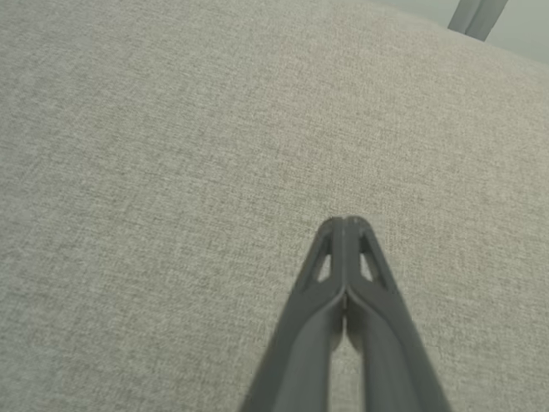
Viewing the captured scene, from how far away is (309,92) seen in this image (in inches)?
9.03

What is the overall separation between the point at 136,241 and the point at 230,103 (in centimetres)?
9.0

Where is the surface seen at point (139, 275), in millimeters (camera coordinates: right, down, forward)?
(-47, 24, 150)

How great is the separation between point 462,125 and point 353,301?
20.3 cm

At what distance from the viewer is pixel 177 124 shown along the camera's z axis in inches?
7.75

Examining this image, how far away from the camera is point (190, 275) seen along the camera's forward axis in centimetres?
15.2

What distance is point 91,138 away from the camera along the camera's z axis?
0.184 m

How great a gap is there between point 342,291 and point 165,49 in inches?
7.99

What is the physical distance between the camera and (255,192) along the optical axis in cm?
17.8

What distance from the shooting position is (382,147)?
0.686ft

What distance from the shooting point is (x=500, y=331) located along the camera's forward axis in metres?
0.153

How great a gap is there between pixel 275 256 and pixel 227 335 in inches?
1.38

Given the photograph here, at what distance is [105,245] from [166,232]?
2.1 centimetres

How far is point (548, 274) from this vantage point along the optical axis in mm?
174

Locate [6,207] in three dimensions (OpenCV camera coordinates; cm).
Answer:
(-9.6, 0.0, 15.9)

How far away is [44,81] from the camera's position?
0.203 meters

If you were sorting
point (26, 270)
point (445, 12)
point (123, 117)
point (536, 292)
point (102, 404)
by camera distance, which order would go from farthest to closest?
point (445, 12)
point (123, 117)
point (536, 292)
point (26, 270)
point (102, 404)

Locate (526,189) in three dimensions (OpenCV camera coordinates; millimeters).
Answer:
(140, -10, 208)

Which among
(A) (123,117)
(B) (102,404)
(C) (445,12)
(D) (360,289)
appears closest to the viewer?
(D) (360,289)

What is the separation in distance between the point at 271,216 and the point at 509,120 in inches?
7.35

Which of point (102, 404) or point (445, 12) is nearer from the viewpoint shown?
point (102, 404)

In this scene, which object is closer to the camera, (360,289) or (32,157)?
(360,289)
